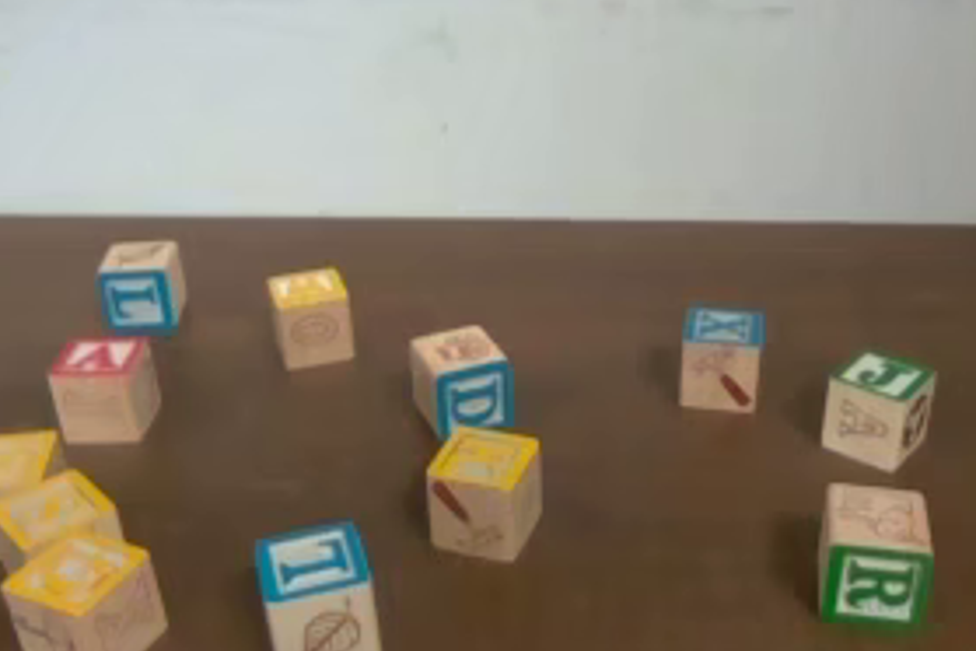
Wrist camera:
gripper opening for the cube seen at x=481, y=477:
1.4 inches
